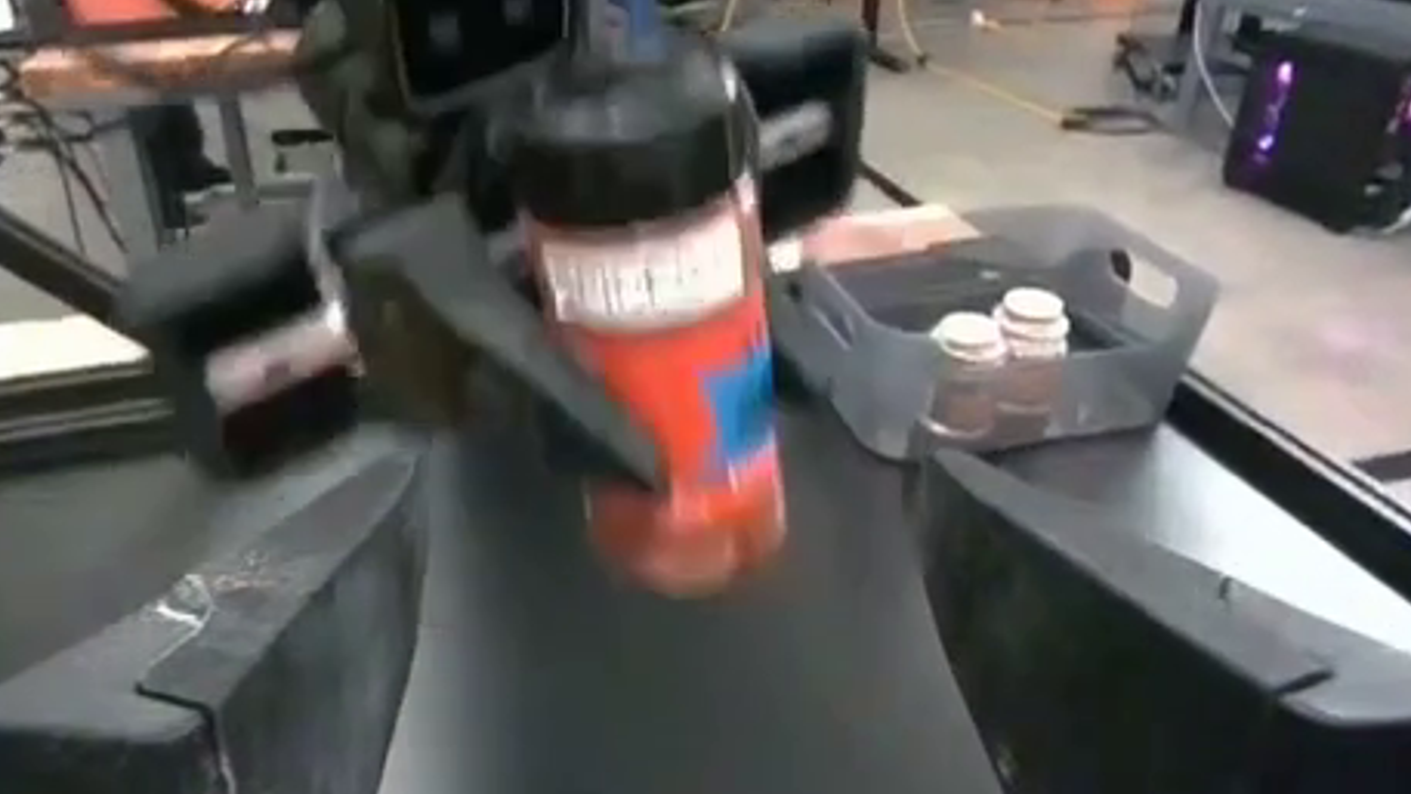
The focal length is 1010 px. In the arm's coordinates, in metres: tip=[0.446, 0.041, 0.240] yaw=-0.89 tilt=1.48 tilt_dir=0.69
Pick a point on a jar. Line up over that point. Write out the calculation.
Jar: at (665, 322)
Spot straight below the gripper: below the image
Offset right in the image ≈ 0.000 m
Offset up in the image ≈ 0.075 m
Image right, in the arm's axes = (cos(yaw), sin(yaw)) = (cos(-0.89), sin(-0.89)) = (0.629, -0.777)
Image up, in the arm's axes = (-sin(yaw), cos(yaw)) = (0.777, 0.629)
Move = offset right · image right + offset up · image up = 0.000 · (0.629, -0.777) + 0.075 · (0.777, 0.629) = (0.058, 0.047) m
New position = tip + move = (0.446, 0.041) + (0.058, 0.047) = (0.504, 0.088) m
Length of the move = √(0.058² + 0.047²) = 0.075 m
Lined up before the move (within 0.02 m)? 0.075 ≥ 0.02, so no
